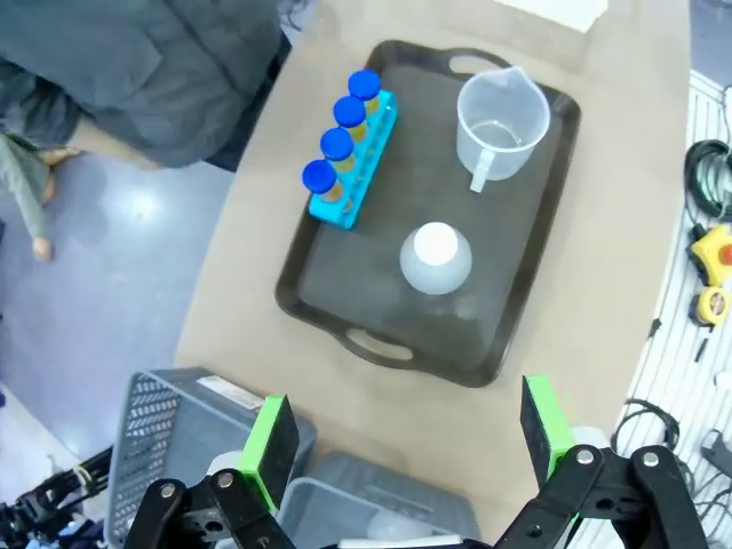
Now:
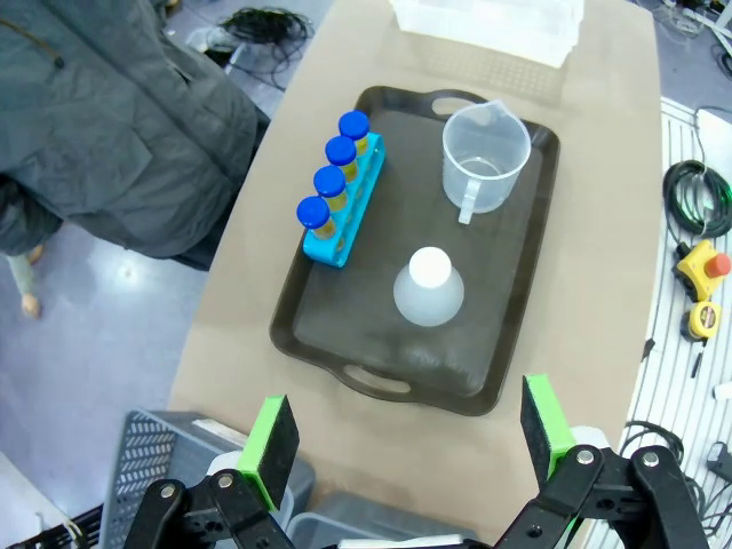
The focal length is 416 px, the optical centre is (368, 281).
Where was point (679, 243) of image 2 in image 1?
[696, 223]
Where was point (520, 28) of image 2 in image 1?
out of view
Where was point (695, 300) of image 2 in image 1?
[707, 284]
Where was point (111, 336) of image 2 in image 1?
[122, 279]
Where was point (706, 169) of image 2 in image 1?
[730, 151]
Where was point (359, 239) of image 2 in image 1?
[368, 201]
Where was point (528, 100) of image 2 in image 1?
[551, 63]
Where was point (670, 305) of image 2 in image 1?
[681, 286]
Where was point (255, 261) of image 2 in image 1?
[262, 219]
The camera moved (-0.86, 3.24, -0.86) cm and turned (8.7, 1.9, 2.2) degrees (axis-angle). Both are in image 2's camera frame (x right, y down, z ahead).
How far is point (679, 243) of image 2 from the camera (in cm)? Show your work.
In image 1: (696, 223)
Lens distortion: too large to triangulate
Estimated depth ~ 59.1 cm
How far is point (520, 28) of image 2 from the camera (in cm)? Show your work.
In image 1: out of view, so can't triangulate
Estimated depth ~ 50.0 cm
